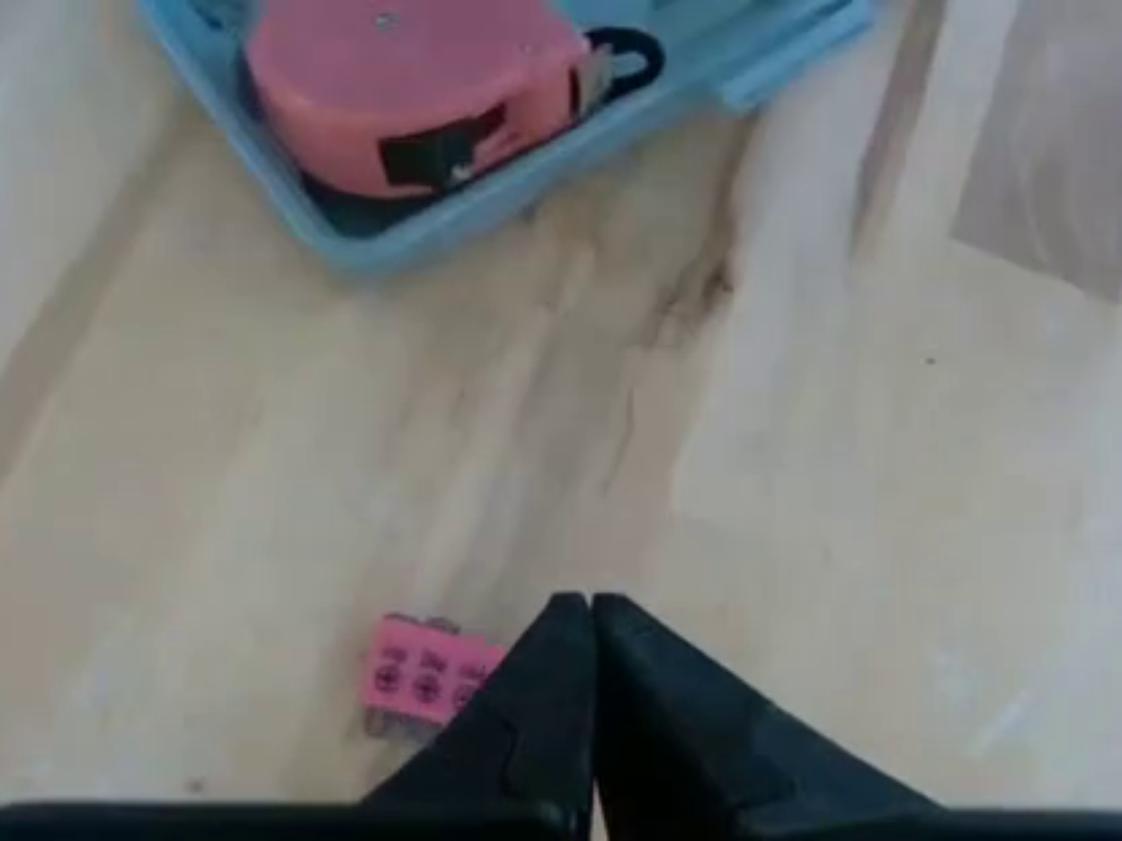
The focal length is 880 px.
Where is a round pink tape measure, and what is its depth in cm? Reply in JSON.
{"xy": [405, 82], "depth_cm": 17.7}
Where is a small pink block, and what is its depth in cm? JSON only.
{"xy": [424, 672], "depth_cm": 17.1}
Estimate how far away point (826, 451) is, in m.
0.20
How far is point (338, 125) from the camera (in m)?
0.17
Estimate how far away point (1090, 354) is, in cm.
20.4
